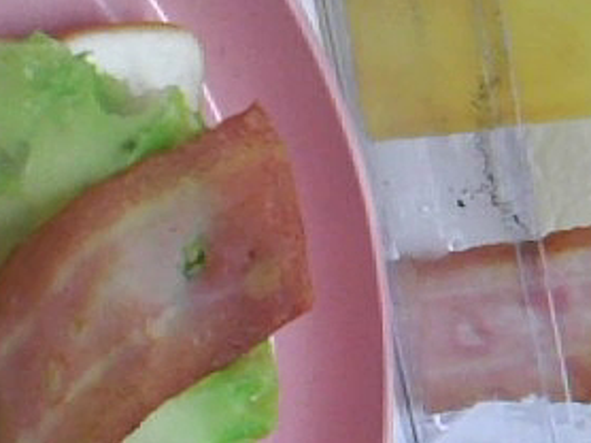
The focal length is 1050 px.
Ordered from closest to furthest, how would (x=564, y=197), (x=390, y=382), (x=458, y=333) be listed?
(x=390, y=382) < (x=458, y=333) < (x=564, y=197)

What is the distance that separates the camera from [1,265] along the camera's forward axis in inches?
6.04

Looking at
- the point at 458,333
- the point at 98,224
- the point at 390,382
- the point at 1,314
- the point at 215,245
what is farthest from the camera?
the point at 458,333

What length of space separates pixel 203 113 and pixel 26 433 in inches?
4.19

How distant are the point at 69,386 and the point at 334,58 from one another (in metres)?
0.176

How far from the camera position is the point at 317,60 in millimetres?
223

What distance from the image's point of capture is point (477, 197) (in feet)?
0.907

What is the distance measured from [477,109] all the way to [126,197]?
0.134 metres

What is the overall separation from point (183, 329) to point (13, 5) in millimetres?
73

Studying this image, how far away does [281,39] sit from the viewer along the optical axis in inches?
8.64

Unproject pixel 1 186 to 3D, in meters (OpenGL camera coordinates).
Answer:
(-0.044, 0.005, -0.156)

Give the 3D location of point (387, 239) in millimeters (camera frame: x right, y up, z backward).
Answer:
(26, -5, -300)

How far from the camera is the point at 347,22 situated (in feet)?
0.948

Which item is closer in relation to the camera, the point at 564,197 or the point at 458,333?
the point at 458,333

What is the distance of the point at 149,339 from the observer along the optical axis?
0.501ft

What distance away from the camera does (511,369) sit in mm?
283

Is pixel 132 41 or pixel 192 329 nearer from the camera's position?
pixel 192 329

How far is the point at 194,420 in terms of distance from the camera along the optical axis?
19.1cm

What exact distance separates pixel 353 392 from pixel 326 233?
0.121ft

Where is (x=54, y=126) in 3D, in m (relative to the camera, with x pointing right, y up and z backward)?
(-0.038, 0.015, -0.166)

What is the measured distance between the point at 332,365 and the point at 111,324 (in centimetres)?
10.2

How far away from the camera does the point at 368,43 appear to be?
0.938 ft

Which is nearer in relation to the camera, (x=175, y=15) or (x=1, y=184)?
(x=1, y=184)
